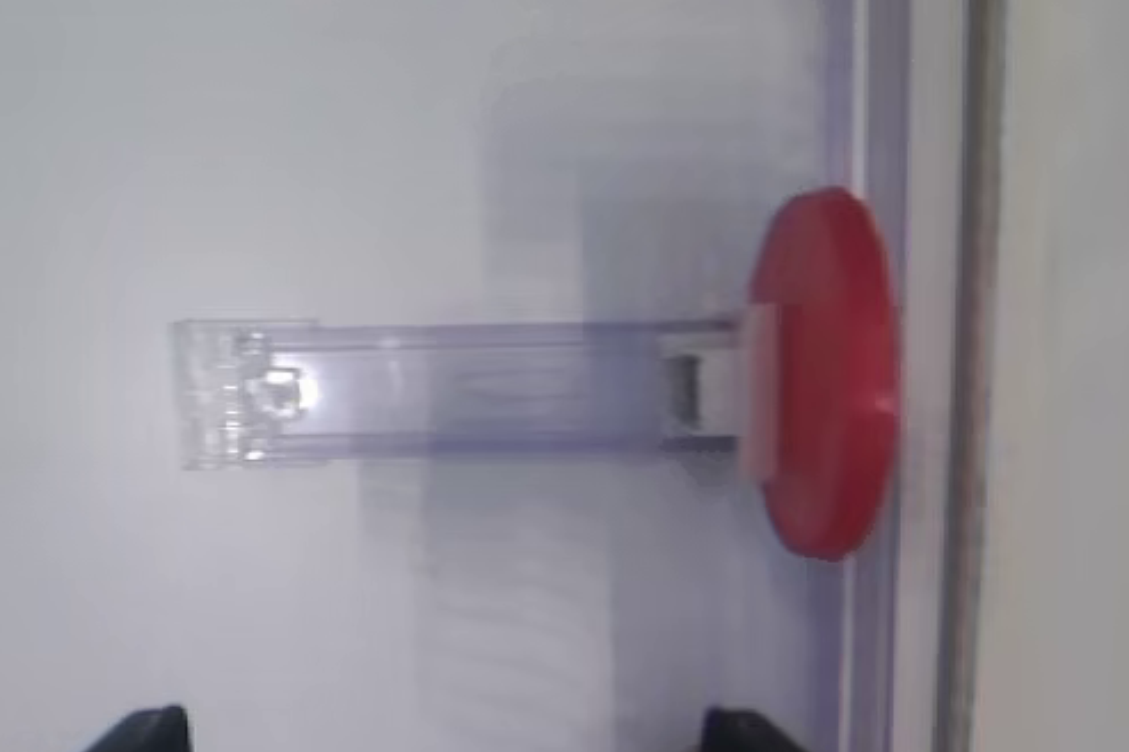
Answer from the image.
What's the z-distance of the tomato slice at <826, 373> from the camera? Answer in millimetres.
225 millimetres

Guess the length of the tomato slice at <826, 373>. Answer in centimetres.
7.8 centimetres

